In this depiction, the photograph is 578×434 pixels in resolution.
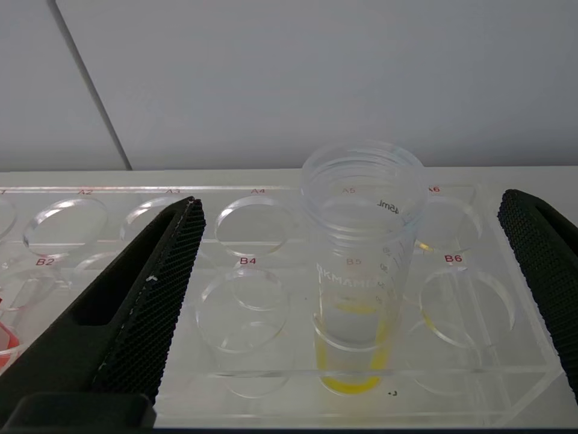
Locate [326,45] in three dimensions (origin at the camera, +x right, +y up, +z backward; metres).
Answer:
(0.023, 0.103, -0.237)

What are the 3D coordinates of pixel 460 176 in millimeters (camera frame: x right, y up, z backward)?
(123, 29, -272)

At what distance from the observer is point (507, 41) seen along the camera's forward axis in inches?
9.07

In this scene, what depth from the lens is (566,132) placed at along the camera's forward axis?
0.274 metres

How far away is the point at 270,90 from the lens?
0.849ft

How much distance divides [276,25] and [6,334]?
200 millimetres

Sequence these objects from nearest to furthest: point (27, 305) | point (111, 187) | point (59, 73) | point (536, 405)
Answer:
point (536, 405) → point (27, 305) → point (59, 73) → point (111, 187)

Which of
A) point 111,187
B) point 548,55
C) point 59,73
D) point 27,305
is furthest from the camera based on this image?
point 111,187

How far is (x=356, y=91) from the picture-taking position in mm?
257

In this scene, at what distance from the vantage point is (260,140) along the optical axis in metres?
0.286

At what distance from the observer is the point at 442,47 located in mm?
234

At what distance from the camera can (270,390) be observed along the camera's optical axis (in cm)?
17.4

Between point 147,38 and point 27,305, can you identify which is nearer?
point 27,305

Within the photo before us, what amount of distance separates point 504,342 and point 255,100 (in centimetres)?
20.5

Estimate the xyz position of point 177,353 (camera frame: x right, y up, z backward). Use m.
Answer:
(-0.052, -0.064, -0.188)

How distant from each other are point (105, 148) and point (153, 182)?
0.049 meters

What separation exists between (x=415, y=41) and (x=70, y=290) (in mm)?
242

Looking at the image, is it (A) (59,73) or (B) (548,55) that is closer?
(B) (548,55)

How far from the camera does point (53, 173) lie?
301 mm

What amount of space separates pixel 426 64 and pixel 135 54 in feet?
0.588

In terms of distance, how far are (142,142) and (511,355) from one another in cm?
26.8

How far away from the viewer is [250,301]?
0.205m
